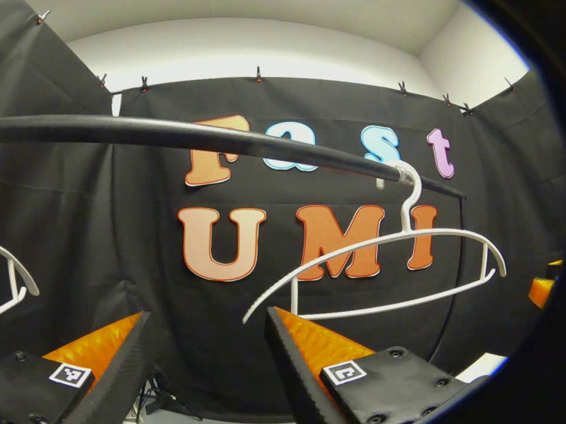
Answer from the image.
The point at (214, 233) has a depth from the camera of 957 mm.
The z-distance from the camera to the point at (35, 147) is 402 mm.
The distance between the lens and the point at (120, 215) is 907 mm.
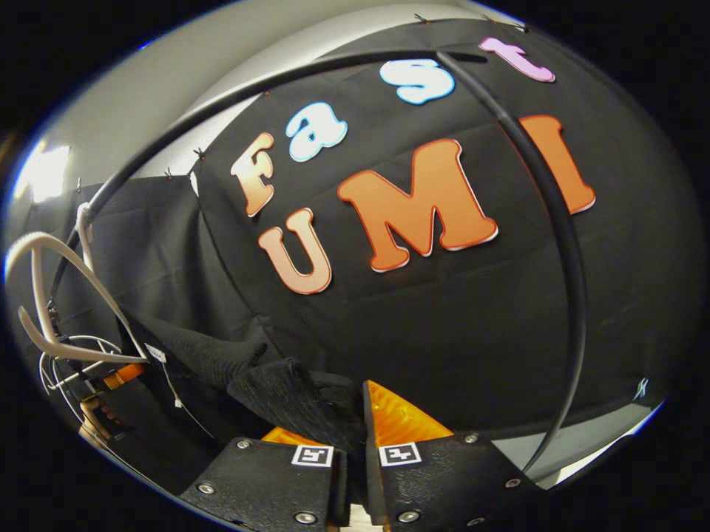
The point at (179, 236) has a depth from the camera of 973 mm.
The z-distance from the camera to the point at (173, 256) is 906 mm.
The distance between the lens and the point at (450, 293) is 642 mm.
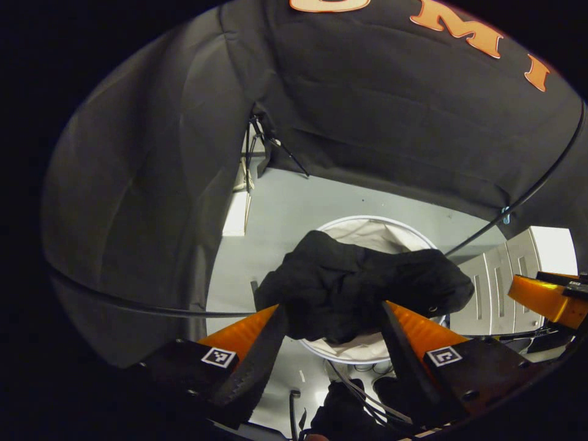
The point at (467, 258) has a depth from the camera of 776 mm.
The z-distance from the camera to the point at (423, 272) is 358 mm.
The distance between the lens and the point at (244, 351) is 81 mm.
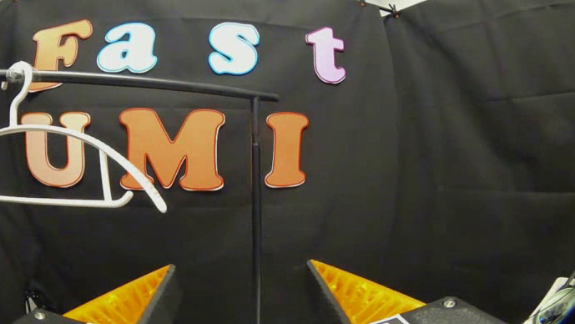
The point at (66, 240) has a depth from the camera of 764 mm.
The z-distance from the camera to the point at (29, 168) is 690 mm.
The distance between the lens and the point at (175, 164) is 892 mm.
